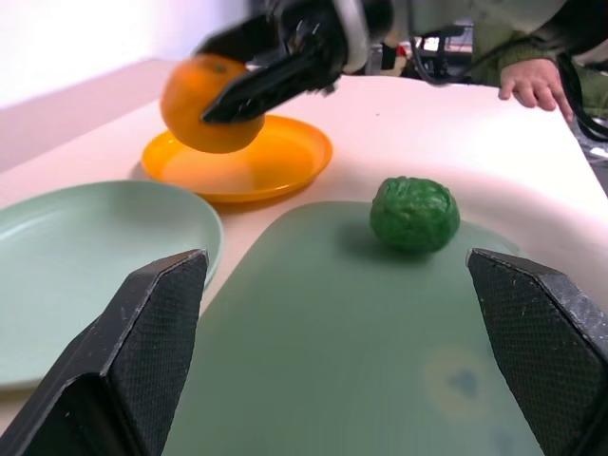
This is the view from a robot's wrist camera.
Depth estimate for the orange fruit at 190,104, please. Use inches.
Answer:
Roughly 9.8 in from the viewpoint.
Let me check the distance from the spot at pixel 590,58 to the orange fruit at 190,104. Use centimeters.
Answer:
It comes to 27.3 cm.
